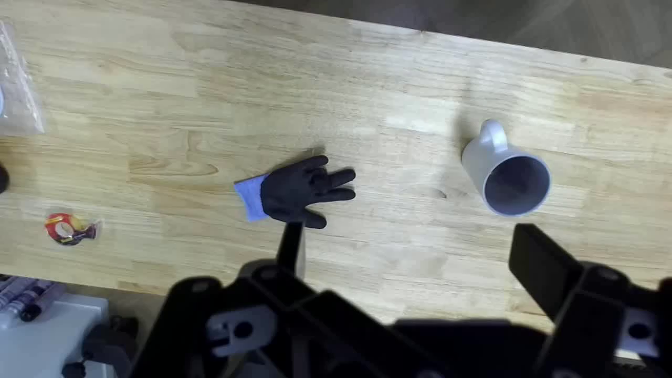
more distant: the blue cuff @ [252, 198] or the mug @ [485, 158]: The blue cuff.
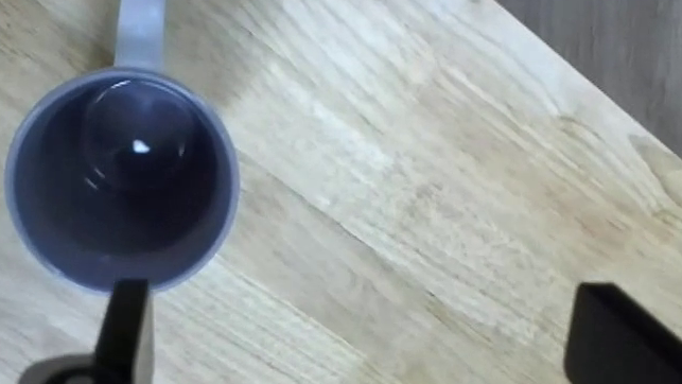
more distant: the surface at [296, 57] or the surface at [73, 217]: The surface at [296, 57].
